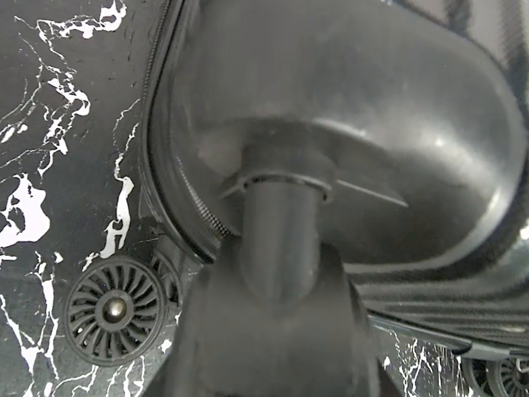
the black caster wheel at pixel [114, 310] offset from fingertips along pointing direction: 10 cm
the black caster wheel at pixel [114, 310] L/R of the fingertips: left
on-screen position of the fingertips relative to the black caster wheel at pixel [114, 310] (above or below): below
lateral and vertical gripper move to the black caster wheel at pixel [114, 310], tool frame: 10 cm to the left, then 9 cm down
